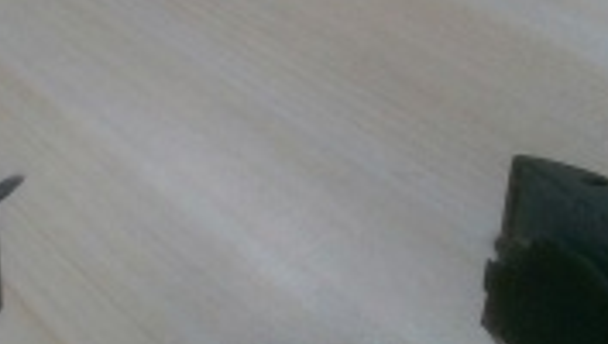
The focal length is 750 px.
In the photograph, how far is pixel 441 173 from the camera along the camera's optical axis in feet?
0.527

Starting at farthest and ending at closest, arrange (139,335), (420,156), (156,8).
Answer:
(156,8), (420,156), (139,335)

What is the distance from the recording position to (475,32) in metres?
0.181

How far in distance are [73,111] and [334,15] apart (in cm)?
6.8

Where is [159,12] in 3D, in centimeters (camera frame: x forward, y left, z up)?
(18.8, 3.7, 4.1)

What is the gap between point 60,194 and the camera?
0.160 meters

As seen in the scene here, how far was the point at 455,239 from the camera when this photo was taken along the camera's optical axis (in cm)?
15.3

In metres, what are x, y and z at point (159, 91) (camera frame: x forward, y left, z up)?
(0.174, 0.034, 0.019)

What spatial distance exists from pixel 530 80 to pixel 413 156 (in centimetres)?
3.3

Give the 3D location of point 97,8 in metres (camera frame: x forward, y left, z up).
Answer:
(0.189, 0.054, 0.043)

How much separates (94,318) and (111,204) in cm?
2.6

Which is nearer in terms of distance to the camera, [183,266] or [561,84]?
[183,266]

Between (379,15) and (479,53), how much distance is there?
25mm

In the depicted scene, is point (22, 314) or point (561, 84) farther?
point (561, 84)

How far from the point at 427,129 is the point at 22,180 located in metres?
0.089

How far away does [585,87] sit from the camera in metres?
0.172

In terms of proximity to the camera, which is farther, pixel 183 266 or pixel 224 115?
pixel 224 115

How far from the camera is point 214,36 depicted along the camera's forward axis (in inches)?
7.21

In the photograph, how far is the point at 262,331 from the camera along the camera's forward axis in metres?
0.143

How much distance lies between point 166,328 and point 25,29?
93 mm

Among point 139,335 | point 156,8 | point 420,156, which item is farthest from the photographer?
point 156,8

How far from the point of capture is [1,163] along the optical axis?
0.538 feet

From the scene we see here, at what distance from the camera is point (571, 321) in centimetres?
8.8
